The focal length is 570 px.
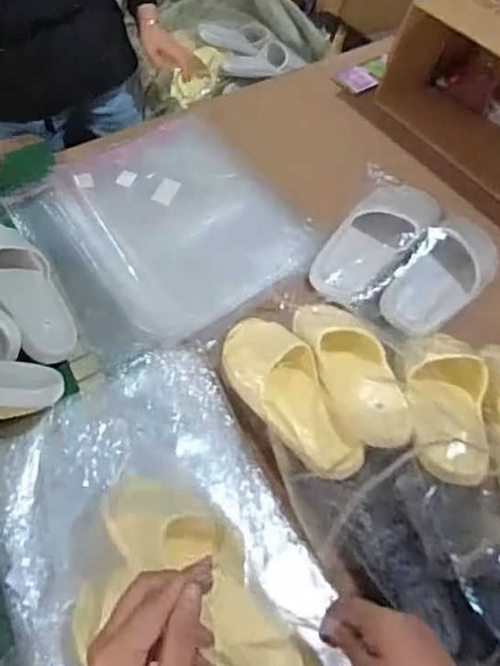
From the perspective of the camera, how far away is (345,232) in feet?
2.971

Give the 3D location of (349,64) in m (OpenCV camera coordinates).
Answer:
(0.211, -0.560, 1.109)

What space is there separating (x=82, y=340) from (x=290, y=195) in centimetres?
47.8

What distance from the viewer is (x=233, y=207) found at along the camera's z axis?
93.0 centimetres

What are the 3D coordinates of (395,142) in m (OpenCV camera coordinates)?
(0.280, -0.374, 1.075)

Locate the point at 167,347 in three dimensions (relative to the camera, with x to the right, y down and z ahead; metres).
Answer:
(-0.117, 0.010, 0.812)

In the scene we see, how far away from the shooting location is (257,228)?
0.917 m

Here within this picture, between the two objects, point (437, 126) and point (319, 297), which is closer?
point (319, 297)

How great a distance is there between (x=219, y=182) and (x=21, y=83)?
41.6 centimetres

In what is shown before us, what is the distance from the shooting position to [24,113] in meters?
0.959

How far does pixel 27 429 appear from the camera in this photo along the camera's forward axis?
2.440ft

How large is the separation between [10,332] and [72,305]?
4.43 inches

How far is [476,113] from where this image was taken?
105.0 centimetres

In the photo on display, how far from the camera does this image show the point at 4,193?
0.928 m

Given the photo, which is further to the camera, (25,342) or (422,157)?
(422,157)

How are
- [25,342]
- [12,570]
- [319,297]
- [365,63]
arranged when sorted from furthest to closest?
[365,63] > [319,297] > [25,342] > [12,570]

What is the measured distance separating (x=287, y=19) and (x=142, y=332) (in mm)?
932

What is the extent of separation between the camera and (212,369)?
2.653 feet

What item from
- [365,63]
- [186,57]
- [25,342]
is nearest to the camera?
[25,342]

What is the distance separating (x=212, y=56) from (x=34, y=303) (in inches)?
28.18

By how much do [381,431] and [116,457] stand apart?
12.46 inches

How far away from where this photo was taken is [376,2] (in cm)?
188.5

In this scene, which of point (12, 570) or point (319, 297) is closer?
point (12, 570)
